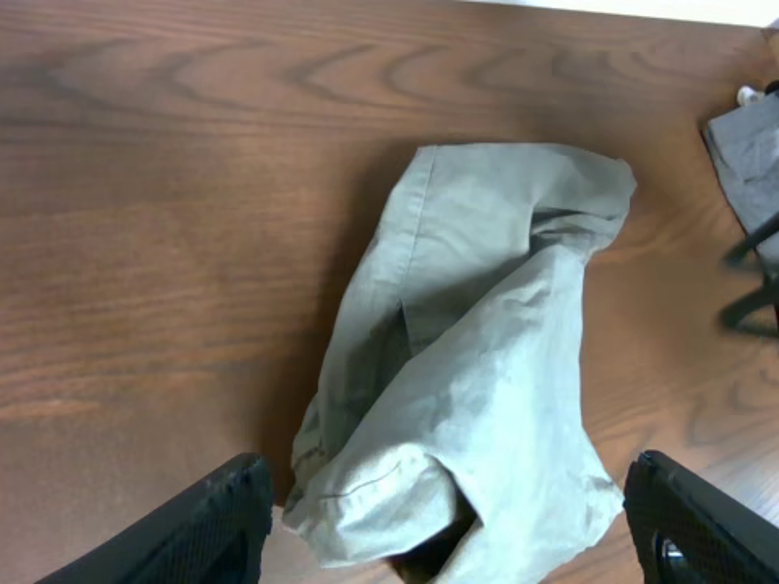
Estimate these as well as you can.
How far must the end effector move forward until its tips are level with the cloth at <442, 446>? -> 163 mm
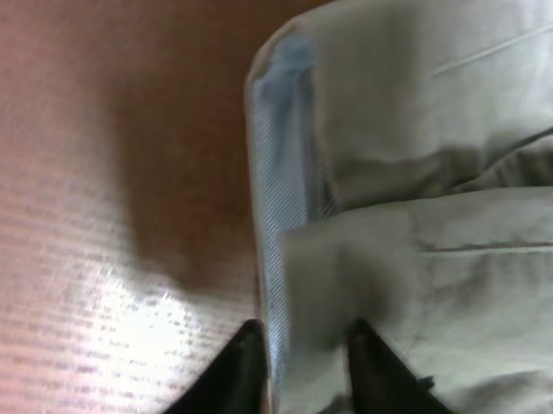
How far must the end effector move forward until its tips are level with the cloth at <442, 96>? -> 42 mm
